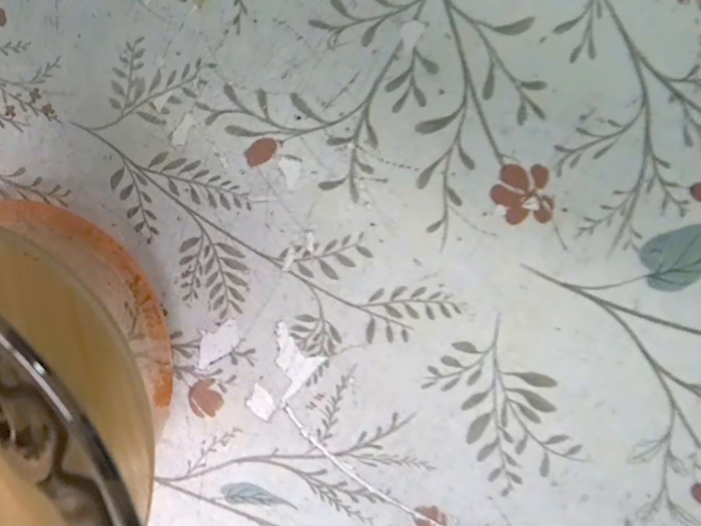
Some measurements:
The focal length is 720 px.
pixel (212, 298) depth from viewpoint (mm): 243
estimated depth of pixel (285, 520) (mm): 259
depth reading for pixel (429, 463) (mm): 264
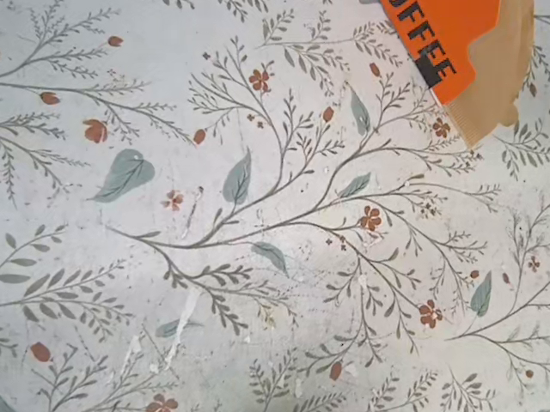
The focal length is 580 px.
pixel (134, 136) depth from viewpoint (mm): 329
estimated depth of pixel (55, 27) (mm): 322
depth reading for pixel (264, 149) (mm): 355
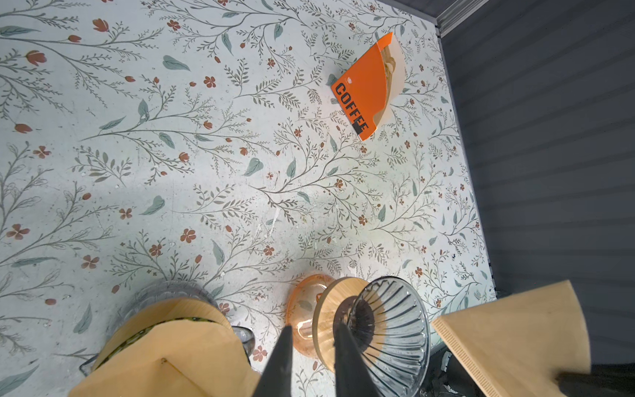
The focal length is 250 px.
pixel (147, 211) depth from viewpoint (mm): 286
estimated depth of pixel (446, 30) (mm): 725
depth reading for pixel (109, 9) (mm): 298
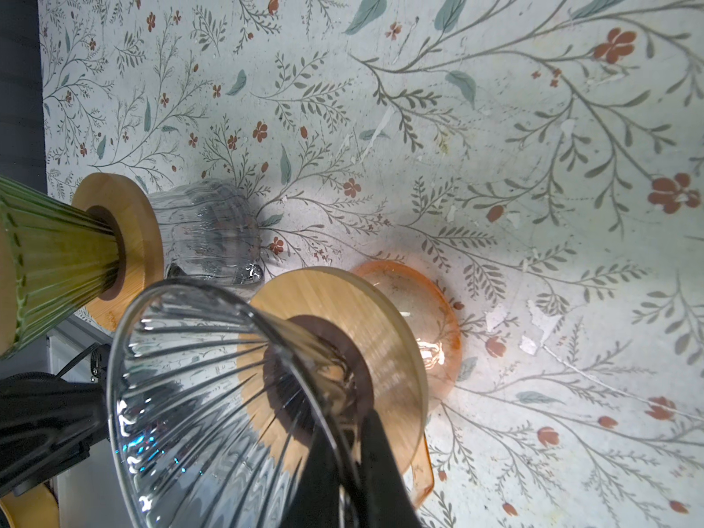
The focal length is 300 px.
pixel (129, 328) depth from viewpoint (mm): 104
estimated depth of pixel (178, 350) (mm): 120
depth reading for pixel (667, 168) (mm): 145
